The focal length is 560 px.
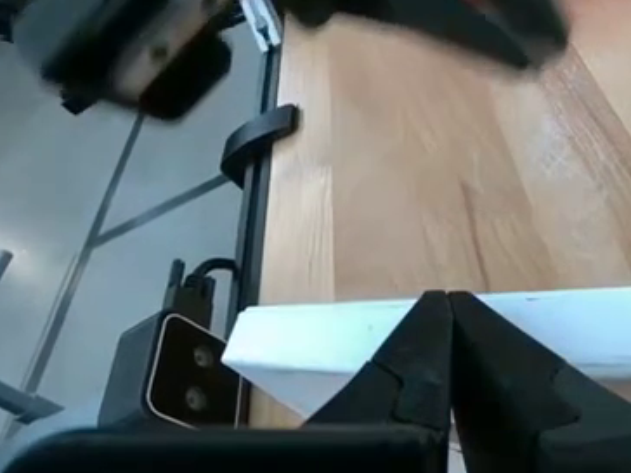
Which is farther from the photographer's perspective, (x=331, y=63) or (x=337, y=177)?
(x=331, y=63)

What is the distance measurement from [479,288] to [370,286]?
0.046 m

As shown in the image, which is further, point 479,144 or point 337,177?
point 337,177

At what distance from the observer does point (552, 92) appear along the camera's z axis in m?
0.227

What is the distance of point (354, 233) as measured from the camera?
0.805ft

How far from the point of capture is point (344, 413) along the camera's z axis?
62 mm

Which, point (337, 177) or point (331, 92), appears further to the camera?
point (331, 92)

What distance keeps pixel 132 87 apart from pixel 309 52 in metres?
0.204

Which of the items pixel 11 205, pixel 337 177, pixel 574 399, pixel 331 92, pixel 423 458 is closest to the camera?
pixel 423 458

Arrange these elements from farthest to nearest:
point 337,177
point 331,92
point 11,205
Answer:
point 11,205, point 331,92, point 337,177

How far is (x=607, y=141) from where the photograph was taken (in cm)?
19.8

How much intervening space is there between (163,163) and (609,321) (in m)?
2.128

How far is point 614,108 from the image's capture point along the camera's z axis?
205 mm

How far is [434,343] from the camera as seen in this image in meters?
0.080

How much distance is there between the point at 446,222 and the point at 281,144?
0.126m

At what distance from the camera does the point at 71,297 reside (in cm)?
191.7

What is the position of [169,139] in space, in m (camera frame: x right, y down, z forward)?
(-0.544, -0.369, 2.208)

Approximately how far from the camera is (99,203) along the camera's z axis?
217.9cm

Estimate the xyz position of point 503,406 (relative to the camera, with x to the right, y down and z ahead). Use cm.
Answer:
(2.3, 2.1, 6.6)

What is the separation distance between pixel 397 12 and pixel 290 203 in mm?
161

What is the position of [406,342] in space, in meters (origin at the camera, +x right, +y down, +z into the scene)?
(0.013, 0.015, 0.081)

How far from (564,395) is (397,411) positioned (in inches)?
0.78

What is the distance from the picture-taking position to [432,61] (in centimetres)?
28.3
